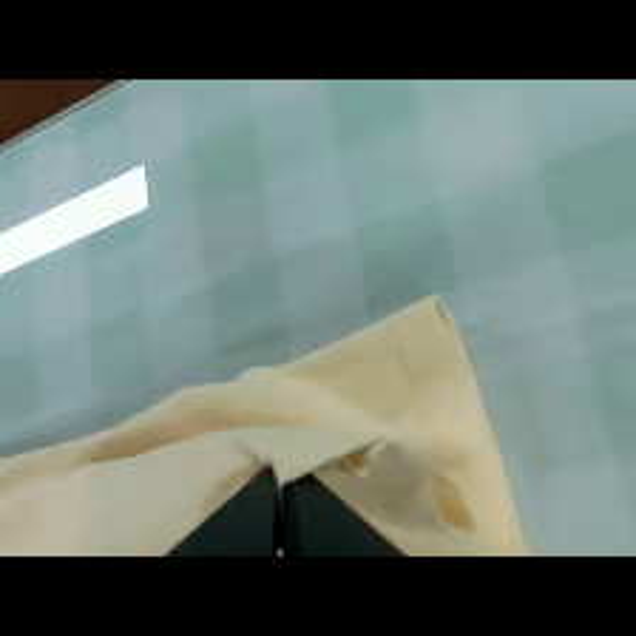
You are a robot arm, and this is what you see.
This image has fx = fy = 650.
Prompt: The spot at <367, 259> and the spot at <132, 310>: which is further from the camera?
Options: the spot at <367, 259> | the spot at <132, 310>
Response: the spot at <132, 310>

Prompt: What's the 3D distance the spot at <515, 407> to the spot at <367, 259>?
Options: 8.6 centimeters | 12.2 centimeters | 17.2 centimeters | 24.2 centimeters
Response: 8.6 centimeters

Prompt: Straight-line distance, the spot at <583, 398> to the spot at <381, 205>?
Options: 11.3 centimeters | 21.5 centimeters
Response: 11.3 centimeters

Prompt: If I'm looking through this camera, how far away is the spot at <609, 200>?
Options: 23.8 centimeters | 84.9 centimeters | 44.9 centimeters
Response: 23.8 centimeters

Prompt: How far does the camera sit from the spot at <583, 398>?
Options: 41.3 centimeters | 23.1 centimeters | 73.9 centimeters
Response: 23.1 centimeters

